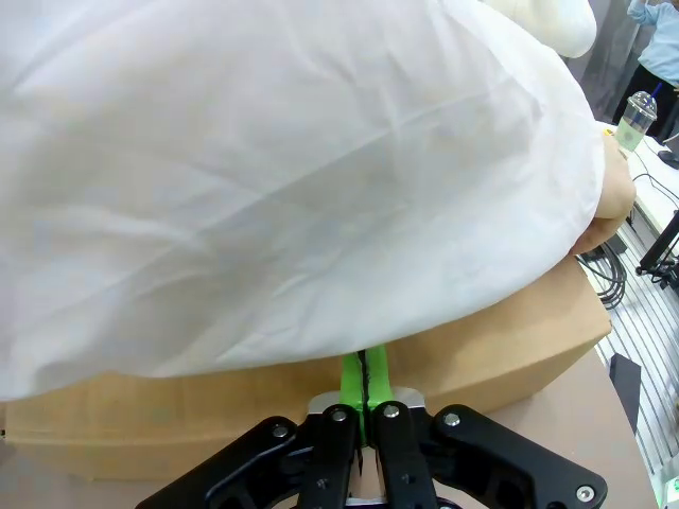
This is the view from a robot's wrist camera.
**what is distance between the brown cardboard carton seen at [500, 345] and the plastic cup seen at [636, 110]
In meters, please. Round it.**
0.90

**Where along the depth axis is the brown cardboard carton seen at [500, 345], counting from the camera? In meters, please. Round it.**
0.19

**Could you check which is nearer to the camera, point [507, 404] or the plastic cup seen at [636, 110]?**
point [507, 404]

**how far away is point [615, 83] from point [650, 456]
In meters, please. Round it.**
3.12

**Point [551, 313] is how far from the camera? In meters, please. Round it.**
0.21

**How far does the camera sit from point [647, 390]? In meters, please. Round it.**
0.45

